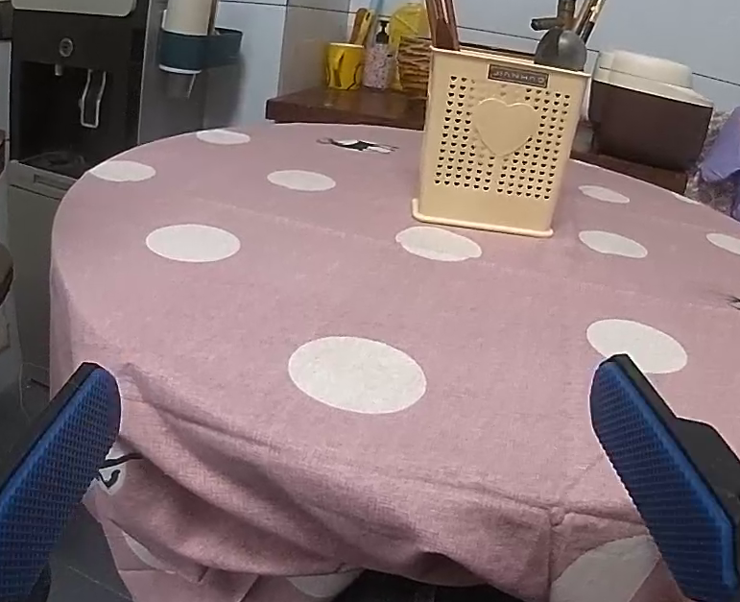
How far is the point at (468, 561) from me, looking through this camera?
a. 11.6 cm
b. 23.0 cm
b
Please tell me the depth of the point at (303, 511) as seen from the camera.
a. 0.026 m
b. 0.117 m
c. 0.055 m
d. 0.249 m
d
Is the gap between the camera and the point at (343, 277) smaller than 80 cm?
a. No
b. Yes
b
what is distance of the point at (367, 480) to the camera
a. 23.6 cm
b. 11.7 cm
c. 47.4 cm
a
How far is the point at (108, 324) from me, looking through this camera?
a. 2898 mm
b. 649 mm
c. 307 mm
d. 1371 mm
c
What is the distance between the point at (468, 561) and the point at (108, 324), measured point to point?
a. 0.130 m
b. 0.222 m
b
